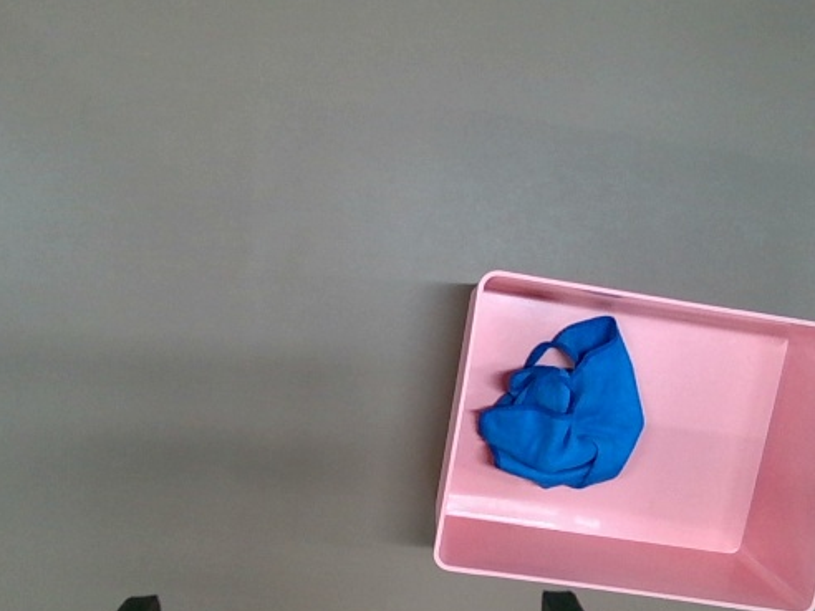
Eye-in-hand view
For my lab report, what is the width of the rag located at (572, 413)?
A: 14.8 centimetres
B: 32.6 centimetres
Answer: A: 14.8 centimetres
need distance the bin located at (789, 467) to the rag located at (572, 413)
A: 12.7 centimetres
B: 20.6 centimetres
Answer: B: 20.6 centimetres
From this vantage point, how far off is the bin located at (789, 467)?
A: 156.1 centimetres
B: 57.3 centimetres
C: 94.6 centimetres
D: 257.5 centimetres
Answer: B: 57.3 centimetres
